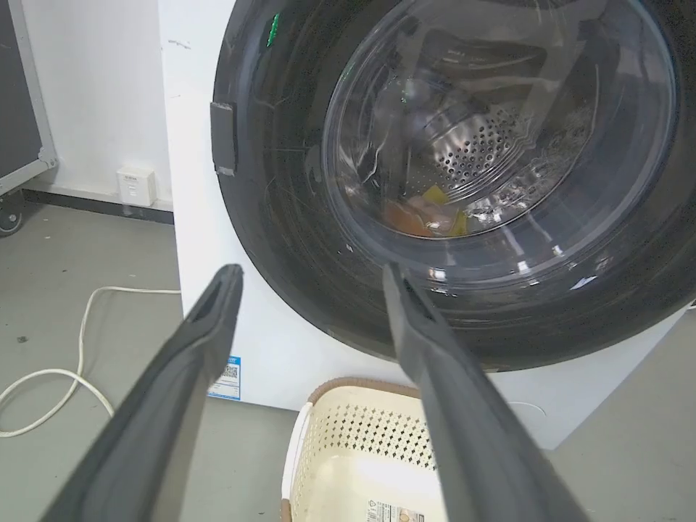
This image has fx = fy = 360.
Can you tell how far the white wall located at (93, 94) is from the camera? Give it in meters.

0.826

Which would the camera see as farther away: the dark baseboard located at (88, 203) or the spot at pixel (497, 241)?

dark baseboard located at (88, 203)

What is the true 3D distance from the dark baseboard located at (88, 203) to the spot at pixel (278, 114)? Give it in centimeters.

101.5

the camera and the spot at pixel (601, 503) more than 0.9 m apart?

No.

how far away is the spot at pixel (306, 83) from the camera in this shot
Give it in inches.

11.9

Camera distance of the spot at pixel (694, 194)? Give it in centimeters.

32.3

